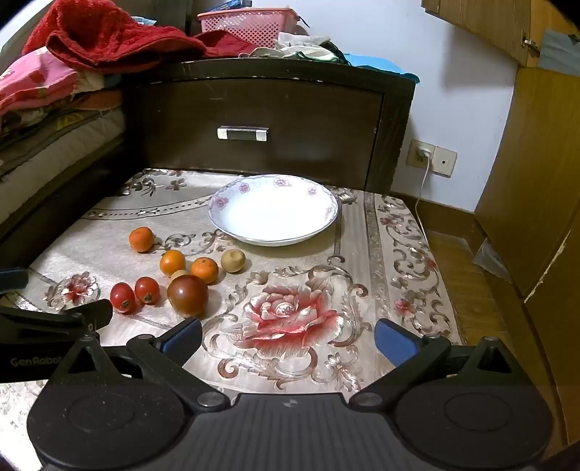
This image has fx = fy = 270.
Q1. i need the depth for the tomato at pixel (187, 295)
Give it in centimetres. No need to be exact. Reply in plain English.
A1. From where the picture was taken, the tomato at pixel (187, 295) is about 24 centimetres away.

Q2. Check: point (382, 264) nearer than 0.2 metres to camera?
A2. Nope

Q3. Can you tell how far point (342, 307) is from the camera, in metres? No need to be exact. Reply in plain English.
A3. The range from the camera to point (342, 307) is 0.27 metres.

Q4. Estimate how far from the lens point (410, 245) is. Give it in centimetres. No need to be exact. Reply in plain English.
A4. Point (410, 245) appears at a camera distance of 36 centimetres.

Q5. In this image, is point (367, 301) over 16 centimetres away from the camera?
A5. Yep

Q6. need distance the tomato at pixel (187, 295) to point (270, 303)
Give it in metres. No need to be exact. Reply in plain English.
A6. Between the tomato at pixel (187, 295) and point (270, 303), the distance is 0.09 metres.

